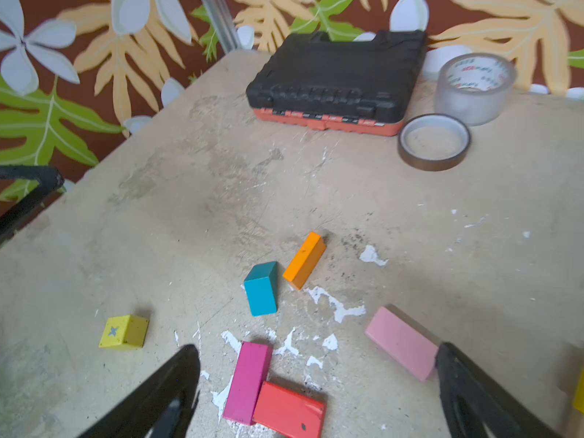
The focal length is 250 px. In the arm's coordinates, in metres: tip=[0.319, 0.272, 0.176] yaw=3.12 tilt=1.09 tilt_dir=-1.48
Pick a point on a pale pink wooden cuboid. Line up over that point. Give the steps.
Pale pink wooden cuboid: at (403, 344)
Spot straight below the gripper: (349, 383)
Error right in the image ≈ 0.051 m
Error up in the image ≈ 0.026 m
Image right, in the arm's axes = (cos(yaw), sin(yaw)) = (cos(3.12), sin(3.12)) = (-1.000, 0.022)
Image up, in the arm's axes = (-sin(yaw), cos(yaw)) = (-0.022, -1.000)
Move = error right × image right + error up × image up = 0.051 × (-1.000, 0.022) + 0.026 × (-0.022, -1.000) = (-0.052, -0.025) m
Goal = tip + move = (0.319, 0.272) + (-0.052, -0.025) = (0.267, 0.247) m
Length of the move = √((-0.052)² + (-0.025)²) = 0.058 m
Lined up before moving (within 0.02 m)? 0.058 ≥ 0.02, so no
